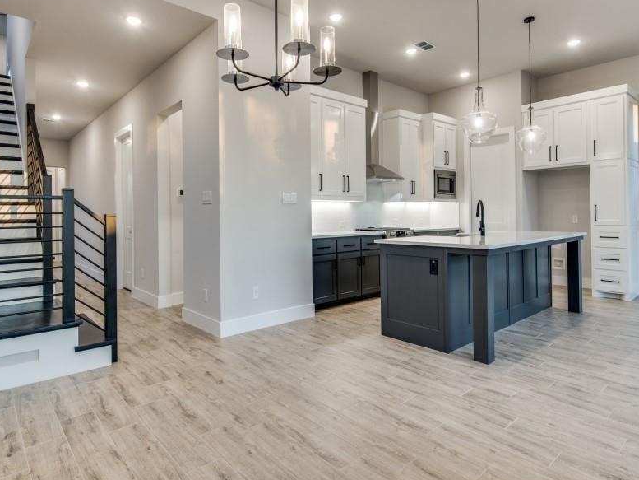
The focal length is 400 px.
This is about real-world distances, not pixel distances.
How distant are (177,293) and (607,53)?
685 cm

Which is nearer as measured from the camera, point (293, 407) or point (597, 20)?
point (293, 407)

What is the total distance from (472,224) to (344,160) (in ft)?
9.76

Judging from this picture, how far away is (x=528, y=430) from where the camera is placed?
229cm

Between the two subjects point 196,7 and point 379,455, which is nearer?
point 379,455

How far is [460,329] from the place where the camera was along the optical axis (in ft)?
11.7

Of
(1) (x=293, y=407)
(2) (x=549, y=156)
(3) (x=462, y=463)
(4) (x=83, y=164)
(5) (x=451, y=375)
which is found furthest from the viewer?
(4) (x=83, y=164)

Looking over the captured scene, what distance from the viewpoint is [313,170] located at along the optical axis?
4901 mm

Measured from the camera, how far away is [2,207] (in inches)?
191

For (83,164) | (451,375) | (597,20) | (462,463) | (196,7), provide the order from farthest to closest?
(83,164)
(597,20)
(196,7)
(451,375)
(462,463)

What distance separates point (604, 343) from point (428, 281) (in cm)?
170

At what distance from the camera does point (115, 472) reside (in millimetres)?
1888

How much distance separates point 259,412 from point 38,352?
1.72 metres

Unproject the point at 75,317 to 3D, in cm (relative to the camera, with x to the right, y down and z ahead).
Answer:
(-191, 59, 305)

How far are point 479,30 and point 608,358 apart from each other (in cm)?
382

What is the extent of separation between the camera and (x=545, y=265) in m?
4.95

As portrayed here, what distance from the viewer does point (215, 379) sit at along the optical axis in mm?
2911

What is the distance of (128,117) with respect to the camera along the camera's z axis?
230 inches

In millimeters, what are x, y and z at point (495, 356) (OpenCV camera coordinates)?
(1408, 928, 3386)

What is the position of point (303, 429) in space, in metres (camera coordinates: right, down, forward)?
(-0.09, 1.03, 2.28)

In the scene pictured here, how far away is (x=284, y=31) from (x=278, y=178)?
167 centimetres

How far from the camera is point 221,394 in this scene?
106 inches

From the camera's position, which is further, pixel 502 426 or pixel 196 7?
pixel 196 7
